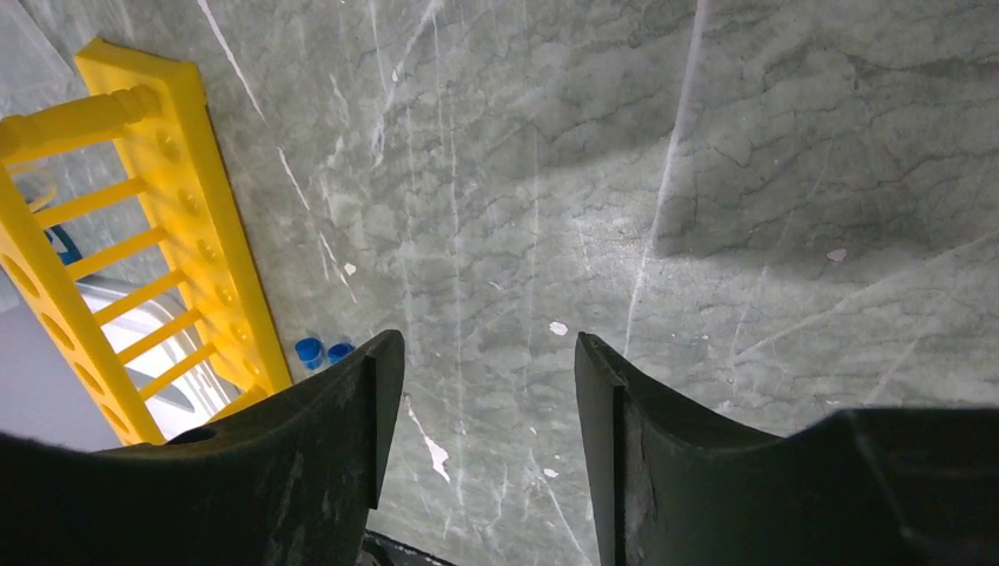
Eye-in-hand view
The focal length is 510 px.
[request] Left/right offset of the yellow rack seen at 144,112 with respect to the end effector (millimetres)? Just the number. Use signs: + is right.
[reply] -160
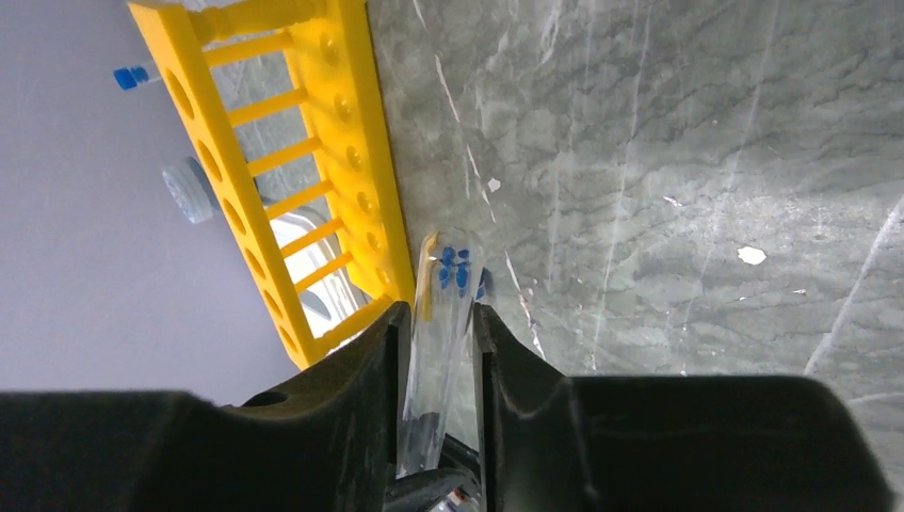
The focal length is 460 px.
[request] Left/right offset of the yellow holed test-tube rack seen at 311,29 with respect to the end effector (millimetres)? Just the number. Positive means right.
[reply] -73
